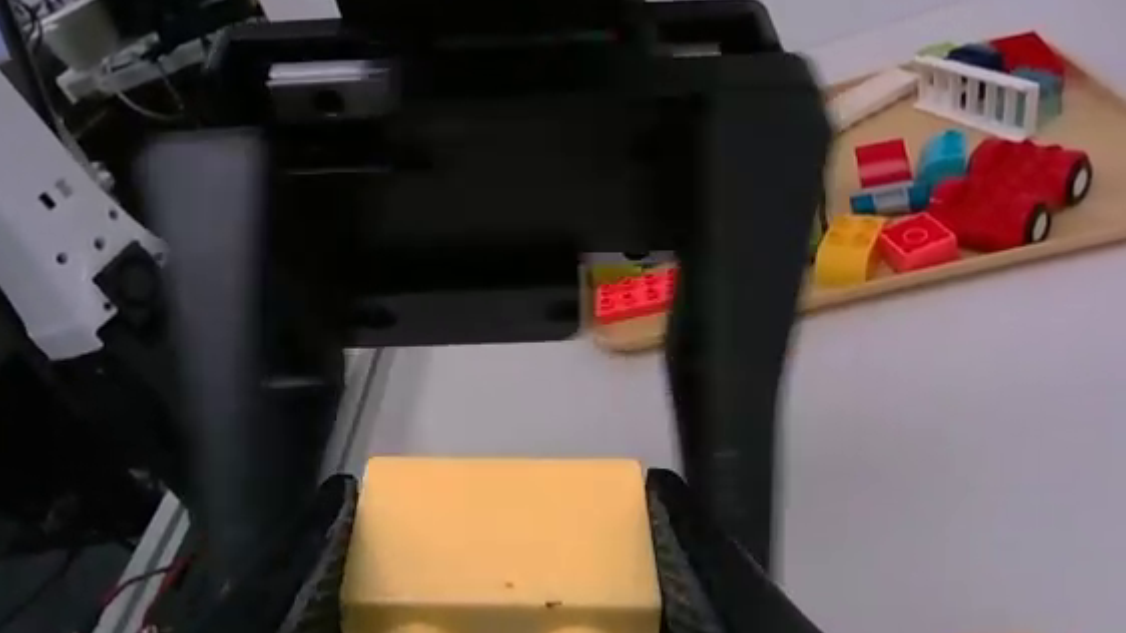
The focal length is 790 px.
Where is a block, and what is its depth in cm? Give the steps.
Pixel: (501, 551)
Edges: (343, 578), (658, 578)
Size in pixels = 658 - 343 = 315 px
True size ≈ 3.1 cm
Distance = focal length · true size / size in pixels = 790 · 3.1 / 315 = 7.8 cm
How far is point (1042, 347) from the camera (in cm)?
40.1
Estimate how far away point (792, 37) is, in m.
0.78
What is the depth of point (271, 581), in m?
0.07
